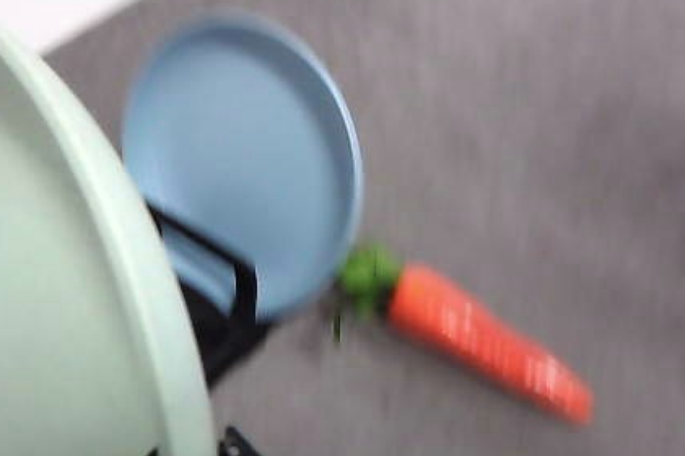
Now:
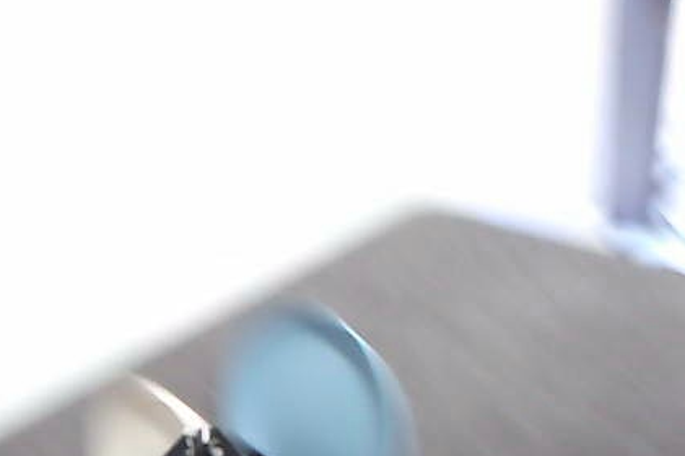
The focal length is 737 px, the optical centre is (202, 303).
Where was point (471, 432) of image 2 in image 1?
[429, 168]
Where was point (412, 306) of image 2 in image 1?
[352, 3]
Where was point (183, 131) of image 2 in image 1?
out of view
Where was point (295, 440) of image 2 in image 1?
[218, 200]
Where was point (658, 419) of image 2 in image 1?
[649, 139]
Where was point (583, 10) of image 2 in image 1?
out of view
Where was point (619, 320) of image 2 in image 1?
[603, 11]
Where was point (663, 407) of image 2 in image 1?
[655, 124]
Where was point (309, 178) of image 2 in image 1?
out of view
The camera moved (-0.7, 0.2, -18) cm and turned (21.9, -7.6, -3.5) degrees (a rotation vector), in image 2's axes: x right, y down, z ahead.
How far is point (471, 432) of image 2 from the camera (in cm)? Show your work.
Match in image 1: (429, 168)
Lens distortion: small
Without the rotation = (429, 168) rotated by (-21.9, 7.6, 3.5) degrees = (544, 472)
Disparity in x = 544 - 471 = 73 px
Pixels from centre = 544 - 202 = 342 px
Depth = (focal length * move right - pixels from centre * move ahead) / disparity = (737 * (-0.7) - 342 * (-18)) / 73 = (-515.9 - (-6156)) / 73 = 5640.1 / 73 = 77.3 cm
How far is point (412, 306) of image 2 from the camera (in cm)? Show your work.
Match in image 1: (352, 3)
Lens distortion: small
Without the rotation = (352, 3) rotated by (-21.9, 7.6, 3.5) degrees = (452, 307)
Disparity in x = 452 - 412 = 40 px
Pixels from centre = 452 - 202 = 250 px
Depth = (focal length * move right - pixels from centre * move ahead) / disparity = (737 * (-0.7) - 250 * (-18)) / 40 = (-515.9 - (-4500)) / 40 = 3984.1 / 40 = 99.6 cm
